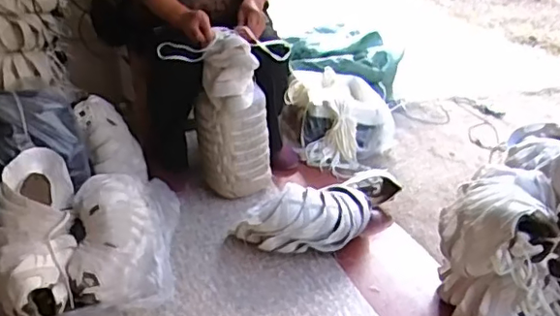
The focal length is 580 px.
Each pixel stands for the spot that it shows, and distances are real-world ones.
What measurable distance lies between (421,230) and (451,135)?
2.526 feet

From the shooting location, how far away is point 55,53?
187.1cm

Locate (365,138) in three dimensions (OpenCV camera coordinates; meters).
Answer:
(0.276, -0.064, 1.851)

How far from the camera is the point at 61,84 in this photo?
1.860 m

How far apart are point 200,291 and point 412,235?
589 millimetres

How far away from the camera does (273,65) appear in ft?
5.120

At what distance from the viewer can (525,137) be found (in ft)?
5.585

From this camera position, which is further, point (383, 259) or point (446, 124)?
point (446, 124)

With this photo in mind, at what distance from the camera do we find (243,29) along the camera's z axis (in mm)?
1504

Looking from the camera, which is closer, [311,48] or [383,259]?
[383,259]

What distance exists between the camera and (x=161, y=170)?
1721mm

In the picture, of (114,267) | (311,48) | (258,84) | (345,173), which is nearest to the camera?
(114,267)

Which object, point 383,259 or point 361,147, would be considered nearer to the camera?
point 383,259

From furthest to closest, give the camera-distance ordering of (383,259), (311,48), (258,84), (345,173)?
(311,48)
(345,173)
(258,84)
(383,259)

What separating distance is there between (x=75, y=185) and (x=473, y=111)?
5.593 ft

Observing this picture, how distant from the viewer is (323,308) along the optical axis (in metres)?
1.236

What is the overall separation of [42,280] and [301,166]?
0.860 m

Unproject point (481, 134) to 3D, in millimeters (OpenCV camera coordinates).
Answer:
(796, -94, 2279)

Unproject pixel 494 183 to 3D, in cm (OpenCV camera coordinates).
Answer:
(45.0, 5.4, 120.7)

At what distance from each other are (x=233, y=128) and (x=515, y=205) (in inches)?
29.10

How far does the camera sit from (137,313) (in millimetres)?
1214

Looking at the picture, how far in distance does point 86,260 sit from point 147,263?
4.92 inches

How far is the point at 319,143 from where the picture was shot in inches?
72.04
